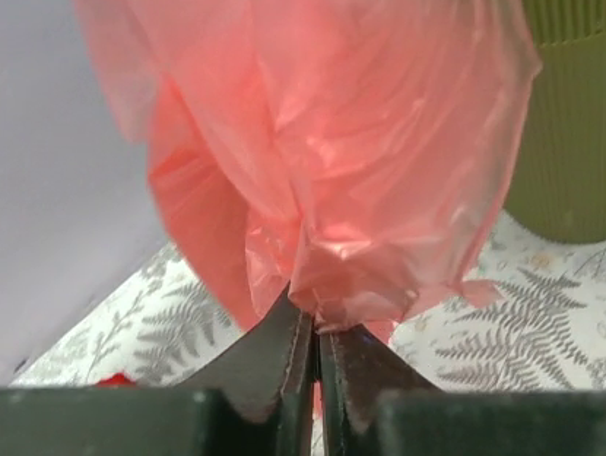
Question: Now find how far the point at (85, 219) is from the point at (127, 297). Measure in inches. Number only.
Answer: 3.6

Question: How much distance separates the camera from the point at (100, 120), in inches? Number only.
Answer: 22.3

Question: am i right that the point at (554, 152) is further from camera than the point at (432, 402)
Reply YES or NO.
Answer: YES.

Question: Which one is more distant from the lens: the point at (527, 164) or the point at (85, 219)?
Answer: point at (85, 219)

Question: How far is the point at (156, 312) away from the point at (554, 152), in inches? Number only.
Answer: 15.7

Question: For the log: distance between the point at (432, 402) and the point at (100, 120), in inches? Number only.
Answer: 22.9

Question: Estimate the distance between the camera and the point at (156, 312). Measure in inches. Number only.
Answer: 22.9

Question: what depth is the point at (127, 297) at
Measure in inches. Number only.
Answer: 24.2

